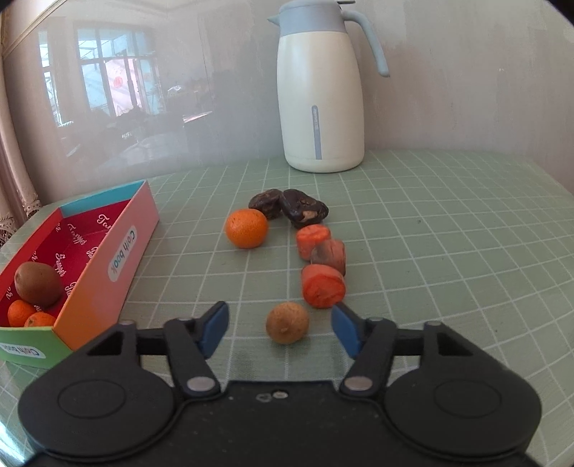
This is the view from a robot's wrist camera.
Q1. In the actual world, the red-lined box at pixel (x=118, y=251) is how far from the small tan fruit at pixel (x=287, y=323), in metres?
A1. Close to 0.169 metres.

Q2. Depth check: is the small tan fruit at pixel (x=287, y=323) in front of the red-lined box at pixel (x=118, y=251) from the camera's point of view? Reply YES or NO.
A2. YES

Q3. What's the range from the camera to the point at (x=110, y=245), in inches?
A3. Approximately 7.9 inches.

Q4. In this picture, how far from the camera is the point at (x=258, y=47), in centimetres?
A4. Maybe 37.4 centimetres.

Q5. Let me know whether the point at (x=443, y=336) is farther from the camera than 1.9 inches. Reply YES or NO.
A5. YES

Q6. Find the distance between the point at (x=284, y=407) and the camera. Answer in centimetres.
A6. 4.9 centimetres or so.

